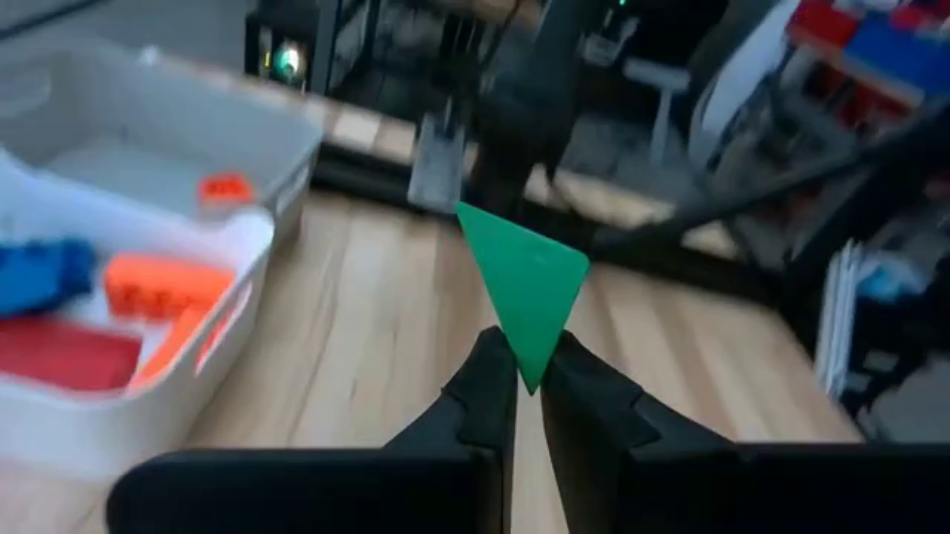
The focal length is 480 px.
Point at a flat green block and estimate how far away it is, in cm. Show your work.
Location: (523, 289)
Opposite edges: (492, 298), (589, 260)
Size in pixels = √((589 - 492)² + (298 - 260)²) = 104 px
Actual size ≈ 2.0 cm
Depth = focal length · actual size / size in pixels = 480 · 2.0 / 104 = 9.2 cm
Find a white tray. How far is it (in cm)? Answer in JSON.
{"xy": [180, 298], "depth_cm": 27.8}
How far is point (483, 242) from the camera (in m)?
0.09
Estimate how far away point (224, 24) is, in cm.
276.2
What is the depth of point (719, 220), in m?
0.50
